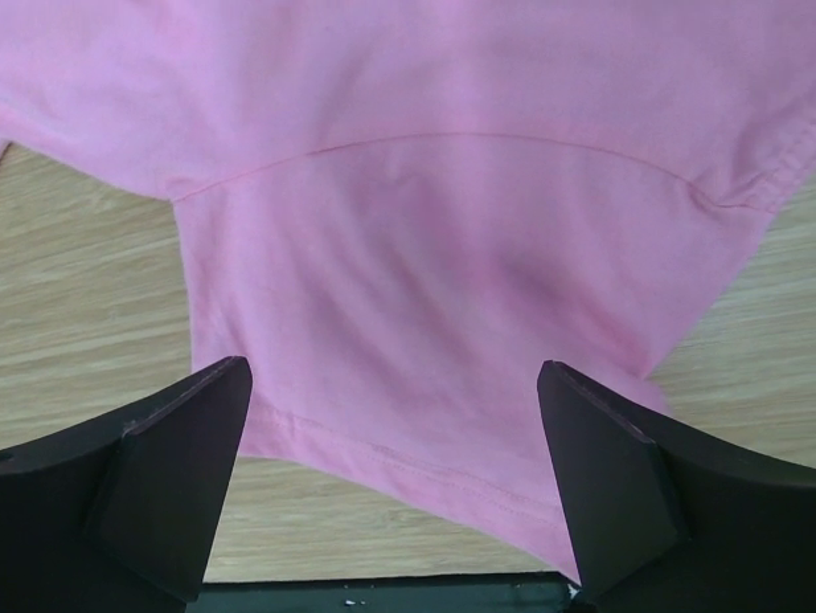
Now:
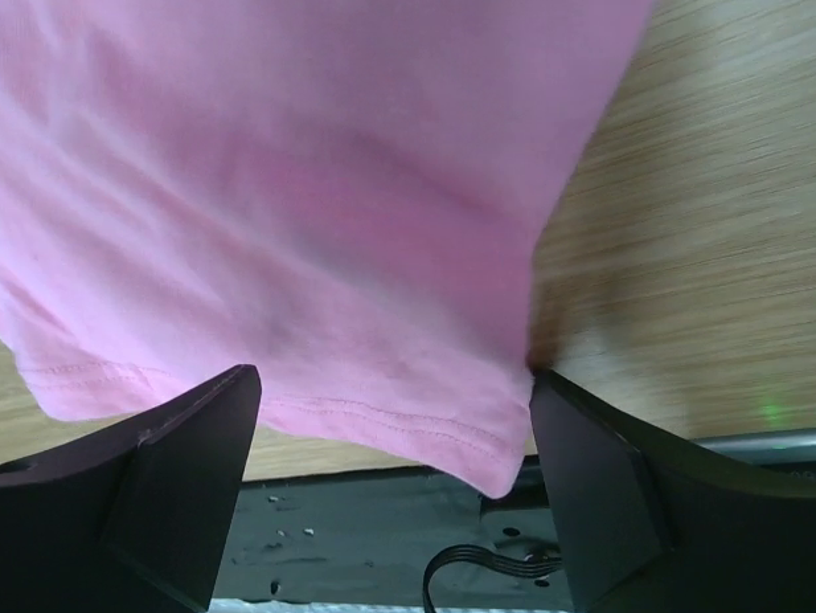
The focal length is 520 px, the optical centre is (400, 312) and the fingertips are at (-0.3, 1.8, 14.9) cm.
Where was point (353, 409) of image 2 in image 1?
[473, 486]
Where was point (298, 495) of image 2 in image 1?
[377, 601]
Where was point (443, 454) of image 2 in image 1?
[540, 540]
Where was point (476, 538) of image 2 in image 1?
out of view
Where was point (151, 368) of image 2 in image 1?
[310, 420]
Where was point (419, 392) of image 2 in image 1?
[537, 475]
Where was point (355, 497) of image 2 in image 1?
[435, 606]
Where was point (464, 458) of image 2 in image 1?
[557, 547]
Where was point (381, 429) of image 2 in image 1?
[491, 508]
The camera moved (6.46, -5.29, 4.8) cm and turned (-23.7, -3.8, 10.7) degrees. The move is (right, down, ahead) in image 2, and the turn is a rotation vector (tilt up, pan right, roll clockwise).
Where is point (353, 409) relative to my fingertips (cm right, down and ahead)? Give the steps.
In image 1: (473, 486)
Lens distortion: small
Without the rotation = (473, 486) rotated by (23.7, 3.8, -10.7) degrees = (515, 247)
Parallax in x = 515 − 353 = 162 px
Pixels from centre = 515 − 400 = 115 px
Depth = (focal length × move right − pixels from centre × move ahead) / parallax = (520 × 6.46 − 115 × 4.8) / 162 = (3359.2 − 552) / 162 = 2807.2 / 162 = 17.3 cm
Right of the camera = (x − centre x) × depth / focal length = (353 − 400) × 17.3 / 520 = -1.6 cm
Down from the camera = (y − centre y) × depth / focal length = (409 − 312) × 17.3 / 520 = 3.2 cm
Offset = (right, down, depth) − fingertips = (-1.6, 3.2, 17.3) − (-0.3, 1.8, 14.9) = (-1.3, 1.4, 2.4) cm
Between the fingers? no
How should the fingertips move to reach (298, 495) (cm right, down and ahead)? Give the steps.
In image 1: (377, 601)
Lens distortion: small
Without the rotation = (377, 601) rotated by (23.7, 3.8, -10.7) degrees = (441, 358)
Parallax in x = 441 − 298 = 143 px
Pixels from centre = 441 − 400 = 41 px
Depth = (focal length × move right − pixels from centre × move ahead) / parallax = (520 × 6.46 − 41 × 4.8) / 143 = (3359.2 − 196.8) / 143 = 3162.4 / 143 = 22.1 cm
Right of the camera = (x − centre x) × depth / focal length = (298 − 400) × 22.1 / 520 = -4.3 cm
Down from the camera = (y − centre y) × depth / focal length = (495 − 312) × 22.1 / 520 = 7.8 cm
Offset = (right, down, depth) − fingertips = (-4.3, 7.8, 22.1) − (-0.3, 1.8, 14.9) = (-4.0, 6.0, 7.2) cm
Between the fingers? no
